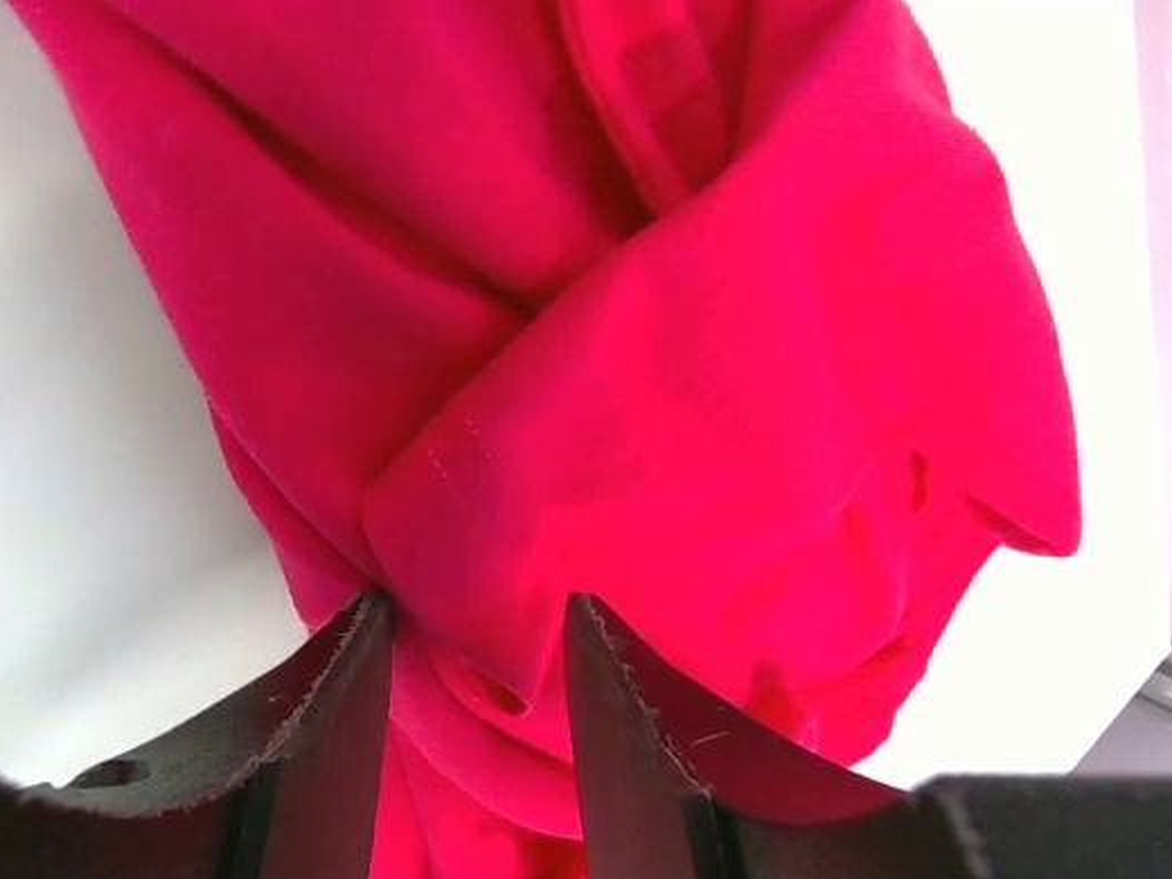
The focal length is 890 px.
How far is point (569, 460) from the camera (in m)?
0.146
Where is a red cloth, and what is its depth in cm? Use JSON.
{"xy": [627, 300], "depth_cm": 13.4}
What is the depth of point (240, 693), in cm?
10.3
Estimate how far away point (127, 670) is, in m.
0.156
